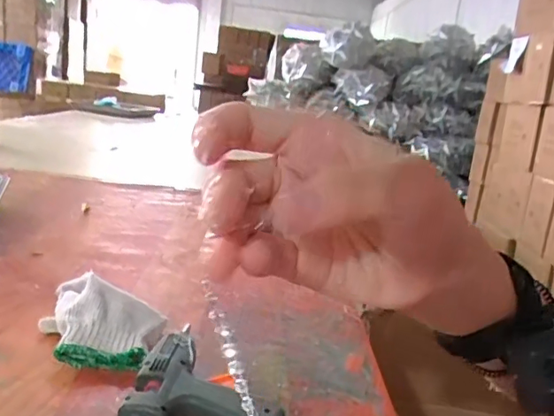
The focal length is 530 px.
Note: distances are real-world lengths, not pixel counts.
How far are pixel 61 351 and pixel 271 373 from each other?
7.01 inches

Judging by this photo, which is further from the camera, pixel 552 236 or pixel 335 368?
pixel 552 236

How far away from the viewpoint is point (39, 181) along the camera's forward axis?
1.007m

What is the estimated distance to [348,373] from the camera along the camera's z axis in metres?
0.473

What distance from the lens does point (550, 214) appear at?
2080mm

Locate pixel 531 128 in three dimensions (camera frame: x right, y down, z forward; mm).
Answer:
(1163, -362, 2414)

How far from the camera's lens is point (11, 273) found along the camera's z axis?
61.3 centimetres

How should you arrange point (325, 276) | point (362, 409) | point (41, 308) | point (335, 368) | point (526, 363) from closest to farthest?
1. point (325, 276)
2. point (526, 363)
3. point (362, 409)
4. point (335, 368)
5. point (41, 308)

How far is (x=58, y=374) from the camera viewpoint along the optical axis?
16.99 inches

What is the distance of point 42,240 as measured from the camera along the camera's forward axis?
729mm

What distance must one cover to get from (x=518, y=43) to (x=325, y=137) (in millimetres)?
2308

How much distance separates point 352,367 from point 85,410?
9.06 inches

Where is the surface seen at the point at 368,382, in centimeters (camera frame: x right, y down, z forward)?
(8.1, 15.5, 46.8)

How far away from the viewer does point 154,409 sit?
366mm

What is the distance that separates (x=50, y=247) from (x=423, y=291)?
0.593 meters

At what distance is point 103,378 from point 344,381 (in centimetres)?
20.5

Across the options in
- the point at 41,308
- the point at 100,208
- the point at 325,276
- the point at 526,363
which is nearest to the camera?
the point at 325,276

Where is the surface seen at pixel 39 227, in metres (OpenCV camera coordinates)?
(-0.349, 0.029, 0.775)

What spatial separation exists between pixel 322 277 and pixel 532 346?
0.370 ft

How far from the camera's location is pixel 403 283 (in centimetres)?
23.6

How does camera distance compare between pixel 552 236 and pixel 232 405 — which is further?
pixel 552 236

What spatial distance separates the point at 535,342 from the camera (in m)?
0.252

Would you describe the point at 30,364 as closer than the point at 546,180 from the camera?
Yes
